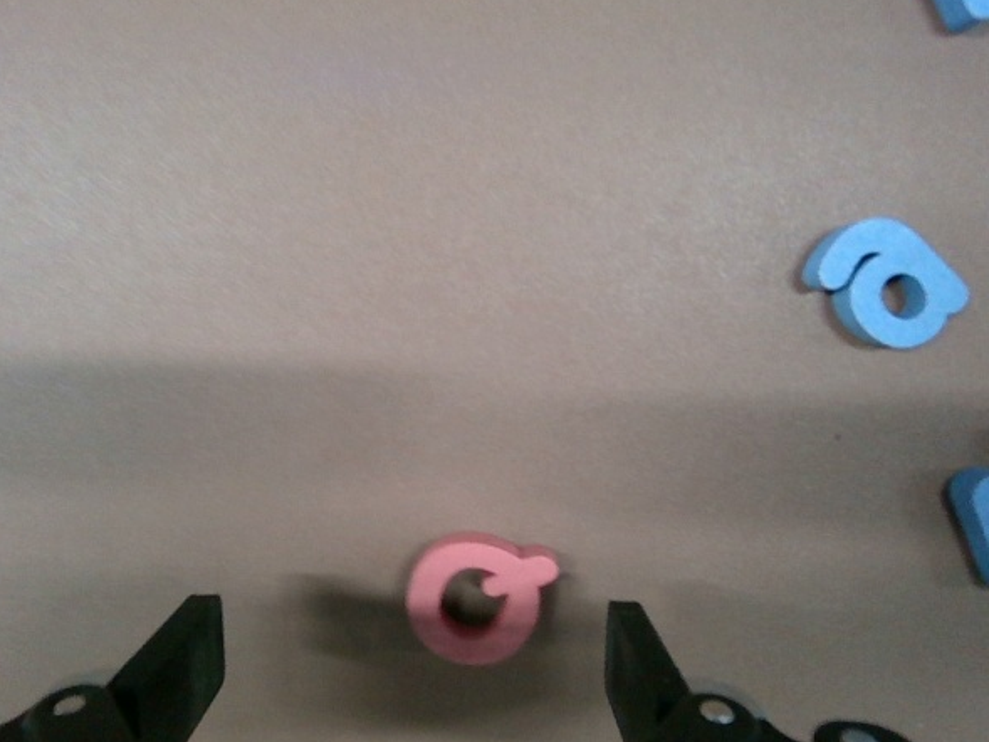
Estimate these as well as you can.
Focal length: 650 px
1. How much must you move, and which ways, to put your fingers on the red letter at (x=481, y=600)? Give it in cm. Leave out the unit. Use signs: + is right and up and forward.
[1.7, 0.6, 0.5]
